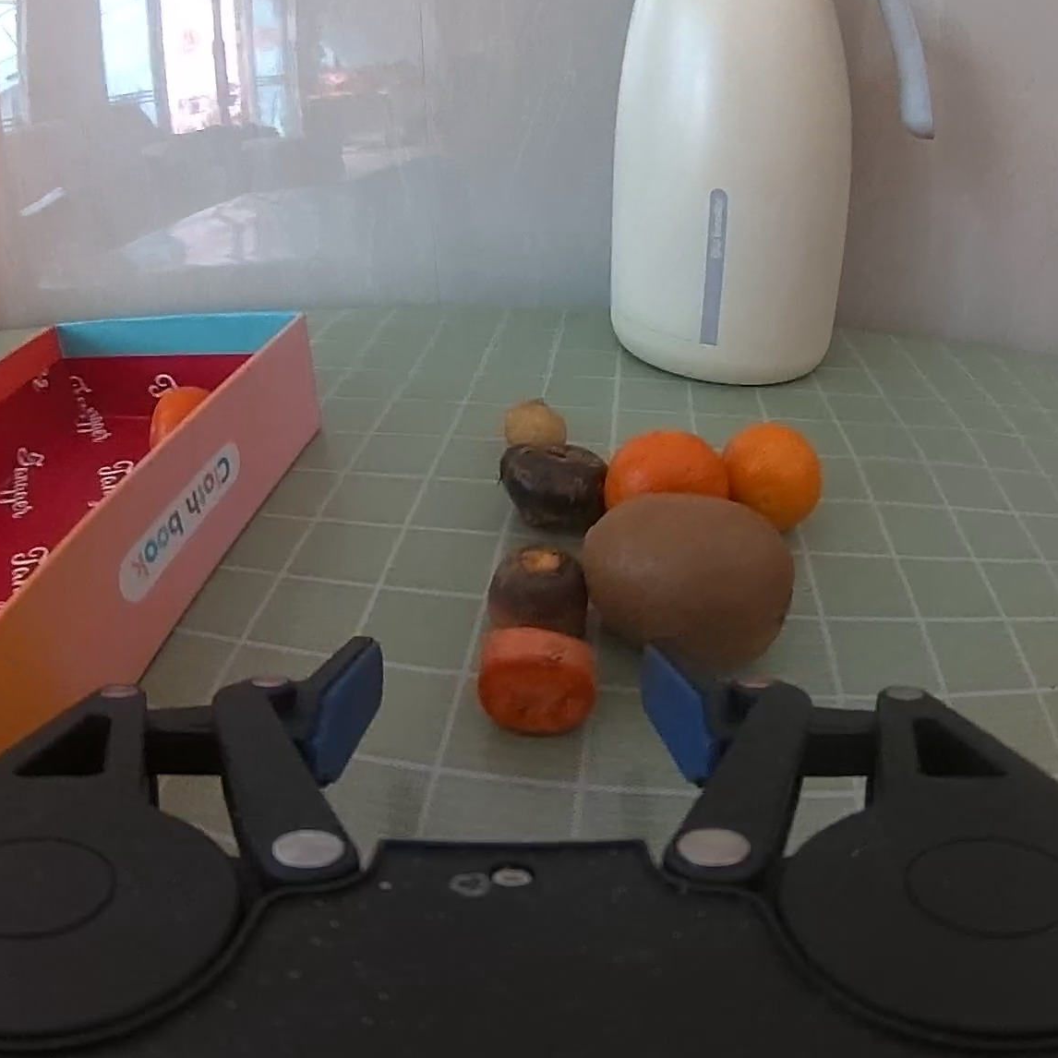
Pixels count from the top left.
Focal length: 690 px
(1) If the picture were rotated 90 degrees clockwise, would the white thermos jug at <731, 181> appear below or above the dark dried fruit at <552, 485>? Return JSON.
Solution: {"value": "below"}
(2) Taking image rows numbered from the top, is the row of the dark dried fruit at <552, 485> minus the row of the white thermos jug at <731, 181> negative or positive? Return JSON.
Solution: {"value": "positive"}
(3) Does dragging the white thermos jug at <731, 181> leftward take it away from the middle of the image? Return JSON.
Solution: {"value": "no"}
